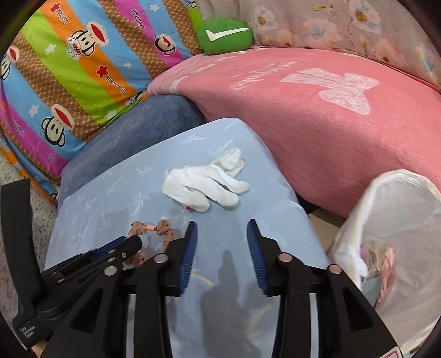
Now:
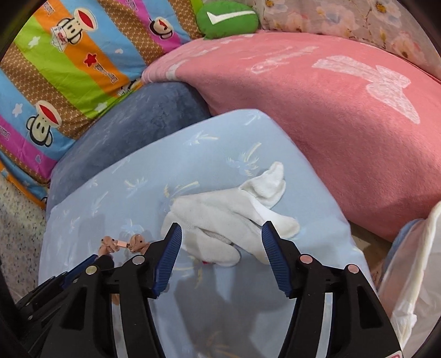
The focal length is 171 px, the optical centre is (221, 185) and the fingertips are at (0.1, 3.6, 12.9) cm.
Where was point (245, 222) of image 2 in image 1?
[213, 182]
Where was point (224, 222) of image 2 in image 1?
[200, 182]
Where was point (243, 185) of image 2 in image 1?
[214, 162]
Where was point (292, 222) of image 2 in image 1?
[244, 184]
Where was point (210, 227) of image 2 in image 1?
[191, 185]
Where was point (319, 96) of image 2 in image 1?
[280, 104]
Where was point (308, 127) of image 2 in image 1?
[276, 129]
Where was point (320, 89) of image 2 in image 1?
[281, 99]
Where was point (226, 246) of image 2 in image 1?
[202, 198]
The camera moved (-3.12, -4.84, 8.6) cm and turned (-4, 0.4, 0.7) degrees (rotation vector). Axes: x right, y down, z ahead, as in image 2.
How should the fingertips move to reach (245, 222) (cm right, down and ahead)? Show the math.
In image 1: (213, 182)
Lens distortion: small
Corrected for the turn = (213, 182) rotated by (4, -0.4, -0.7) degrees = (212, 170)
Shift in y = 170 - 222 = -52 px
Pixels from centre = 170 - 185 = -15 px
Depth = (focal length * move down - pixels from centre * move ahead) / shift = (171 * (-4.84) - (-15) * 8.6) / (-52) = (-827.64 - (-129)) / (-52) = -698.64 / (-52) = 13.4 cm
Right of the camera = (x - centre x) * depth / focal length = (245 - 221) * 13.4 / 171 = 1.9 cm
Down from the camera = (y - centre y) * depth / focal length = (222 - 185) * 13.4 / 171 = 2.9 cm
From the fingertips = (right, down, depth) - fingertips = (1.9, 2.9, 13.4) - (0.1, 3.6, 12.9) = (1.8, -0.7, 0.5) cm
Between the fingers? maybe
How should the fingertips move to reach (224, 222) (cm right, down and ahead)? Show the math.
In image 1: (200, 182)
Lens distortion: small
Corrected for the turn = (200, 182) rotated by (4, -0.4, -0.7) degrees = (199, 170)
Shift in y = 170 - 222 = -52 px
Pixels from centre = 170 - 185 = -15 px
Depth = (focal length * move down - pixels from centre * move ahead) / shift = (171 * (-4.84) - (-15) * 8.6) / (-52) = (-827.64 - (-129)) / (-52) = -698.64 / (-52) = 13.4 cm
Right of the camera = (x - centre x) * depth / focal length = (224 - 221) * 13.4 / 171 = 0.2 cm
Down from the camera = (y - centre y) * depth / focal length = (222 - 185) * 13.4 / 171 = 2.9 cm
From the fingertips = (right, down, depth) - fingertips = (0.2, 2.9, 13.4) - (0.1, 3.6, 12.9) = (0.1, -0.7, 0.5) cm
Between the fingers? maybe
